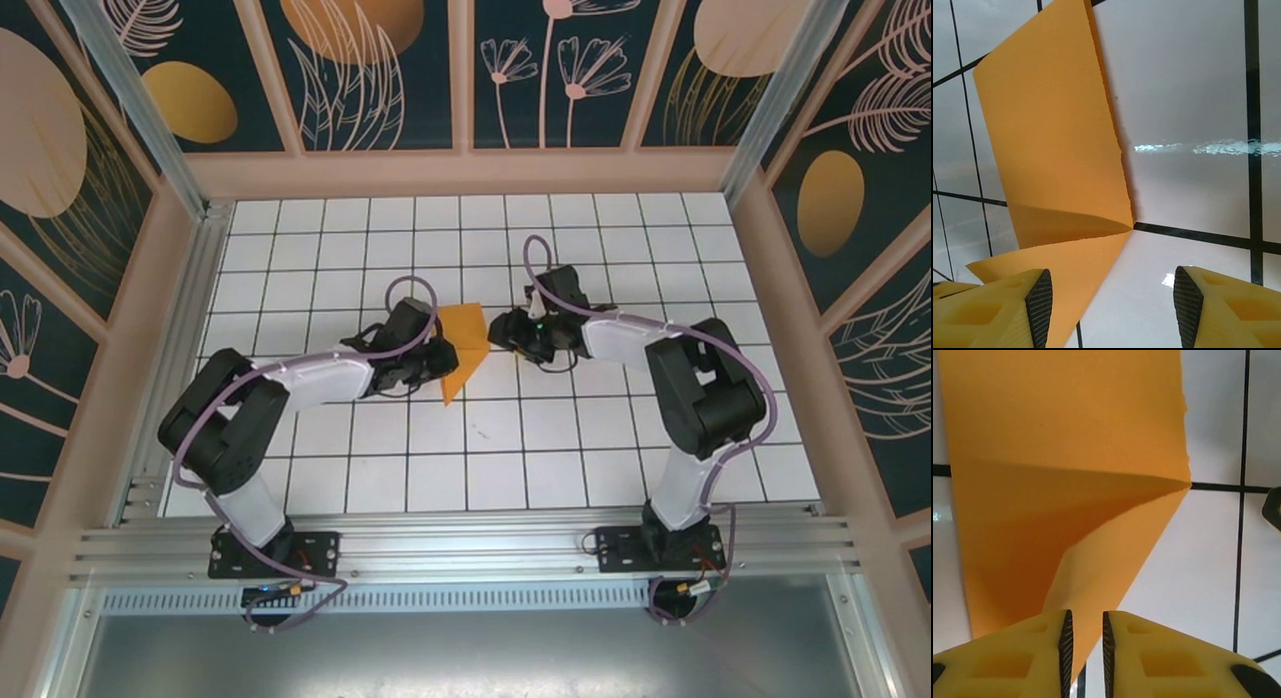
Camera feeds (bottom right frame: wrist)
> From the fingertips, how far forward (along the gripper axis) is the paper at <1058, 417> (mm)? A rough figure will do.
63 millimetres
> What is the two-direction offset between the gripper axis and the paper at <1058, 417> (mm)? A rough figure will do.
11 millimetres to the left, 41 millimetres up
